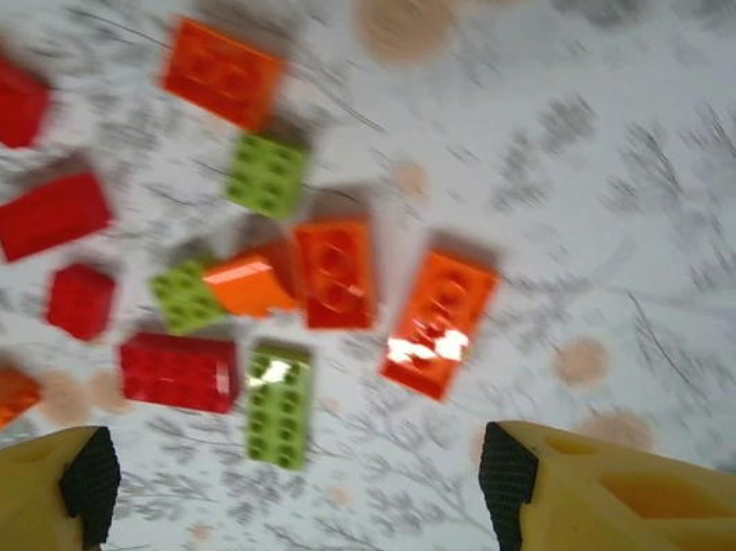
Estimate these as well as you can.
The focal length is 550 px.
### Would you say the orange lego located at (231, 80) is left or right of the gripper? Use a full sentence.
Relative to the gripper, the orange lego located at (231, 80) is on the left.

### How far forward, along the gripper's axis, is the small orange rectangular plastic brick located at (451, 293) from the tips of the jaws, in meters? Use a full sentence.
The gripper's remaining advance to be level with the small orange rectangular plastic brick located at (451, 293) is 0.128 m.

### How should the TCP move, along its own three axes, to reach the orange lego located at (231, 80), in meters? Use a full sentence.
Measured from the fingertips in the end effector's frame, the orange lego located at (231, 80) lies 0.026 m left, 0.036 m up and 0.165 m forward.

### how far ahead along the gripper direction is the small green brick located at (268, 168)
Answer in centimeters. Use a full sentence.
In the gripper's forward direction, the gap from the tips to the small green brick located at (268, 168) measures 15.3 cm.

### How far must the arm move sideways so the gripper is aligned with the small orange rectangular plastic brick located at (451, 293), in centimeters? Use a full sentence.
Lining my fingers up with the small orange rectangular plastic brick located at (451, 293) takes a sideways move of 6.6 cm right.

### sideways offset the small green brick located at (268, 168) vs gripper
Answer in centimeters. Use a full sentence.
The lateral move that lines the hand up with the small green brick located at (268, 168) is 1.0 cm left.

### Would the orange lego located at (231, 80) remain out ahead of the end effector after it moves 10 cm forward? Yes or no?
Yes

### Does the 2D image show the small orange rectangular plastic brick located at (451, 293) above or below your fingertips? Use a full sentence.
In the 2D image, the small orange rectangular plastic brick located at (451, 293) is above the fingertips.

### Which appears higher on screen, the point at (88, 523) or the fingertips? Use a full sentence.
In the shot, the fingertips appear higher than the point at (88, 523).

